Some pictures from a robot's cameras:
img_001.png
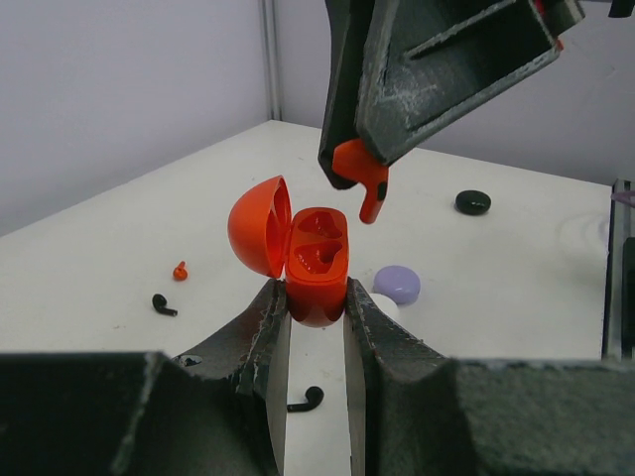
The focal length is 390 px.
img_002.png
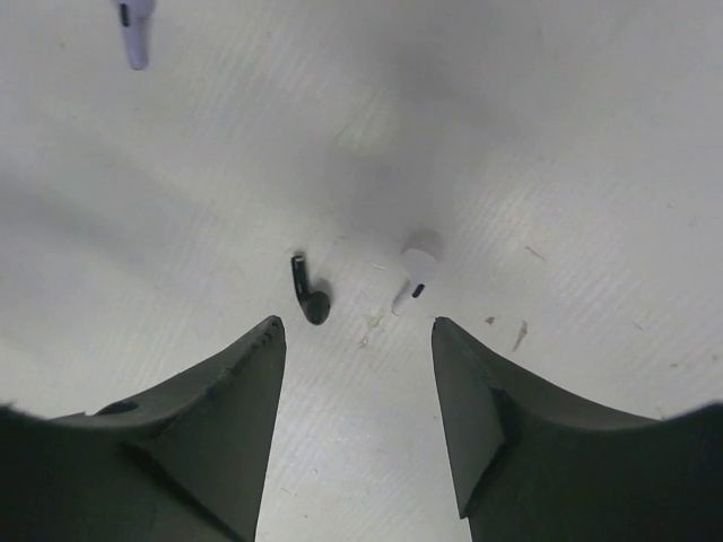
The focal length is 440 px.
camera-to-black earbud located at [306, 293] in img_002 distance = 204 mm.
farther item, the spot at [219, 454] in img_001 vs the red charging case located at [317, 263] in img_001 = The red charging case located at [317, 263] in img_001.
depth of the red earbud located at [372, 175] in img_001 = 111 mm.
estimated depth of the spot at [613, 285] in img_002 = 190 mm.
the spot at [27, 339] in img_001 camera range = 378 mm.
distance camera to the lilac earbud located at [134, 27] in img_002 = 171 mm.
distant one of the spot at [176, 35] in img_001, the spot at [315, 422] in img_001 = The spot at [176, 35] in img_001.
